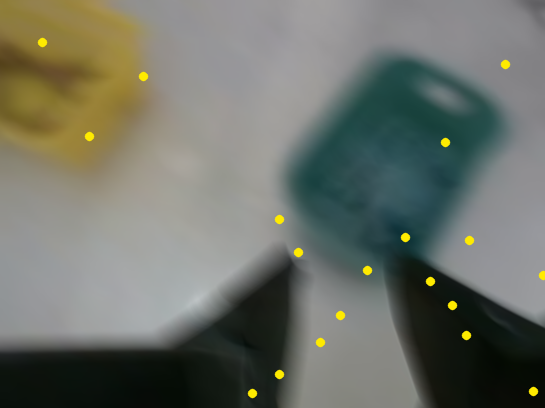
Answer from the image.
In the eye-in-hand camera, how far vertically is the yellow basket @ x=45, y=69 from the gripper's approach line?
Up by 0.060 meters
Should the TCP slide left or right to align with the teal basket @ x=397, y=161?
Right
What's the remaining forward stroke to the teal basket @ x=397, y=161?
0.190 meters
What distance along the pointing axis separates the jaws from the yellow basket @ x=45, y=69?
0.228 meters
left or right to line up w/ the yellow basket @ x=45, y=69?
Left
